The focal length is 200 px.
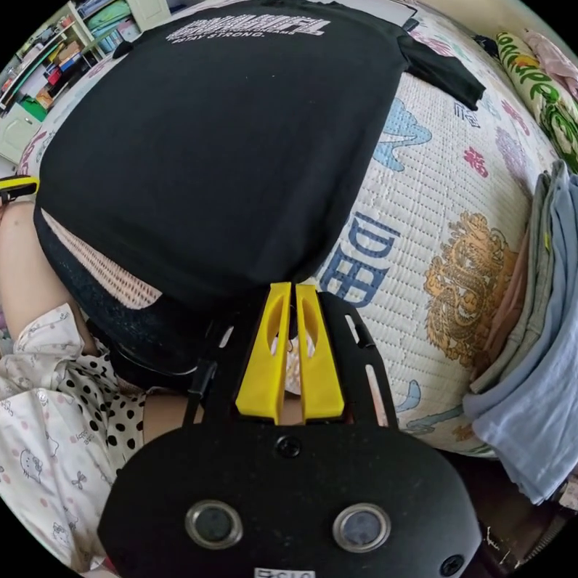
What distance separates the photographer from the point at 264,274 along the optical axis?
0.257 metres

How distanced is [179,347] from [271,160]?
297 millimetres

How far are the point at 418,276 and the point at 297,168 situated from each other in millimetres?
234

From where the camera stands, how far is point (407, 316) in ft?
0.897

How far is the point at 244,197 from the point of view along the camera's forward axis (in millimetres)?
247

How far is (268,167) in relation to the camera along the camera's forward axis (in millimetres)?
245

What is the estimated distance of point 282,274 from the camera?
0.261 m

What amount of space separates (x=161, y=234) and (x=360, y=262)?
0.287 metres

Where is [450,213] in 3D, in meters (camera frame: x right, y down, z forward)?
(0.283, -0.134, 0.280)

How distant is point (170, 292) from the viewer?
26.8 centimetres

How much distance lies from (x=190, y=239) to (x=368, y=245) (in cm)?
25.0

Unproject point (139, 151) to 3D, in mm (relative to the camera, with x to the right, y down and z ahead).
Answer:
(-259, -239, 250)

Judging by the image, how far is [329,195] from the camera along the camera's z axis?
0.805ft

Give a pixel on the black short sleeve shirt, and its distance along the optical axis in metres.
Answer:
[219,139], 0.248 metres

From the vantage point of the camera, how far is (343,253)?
11.12 inches
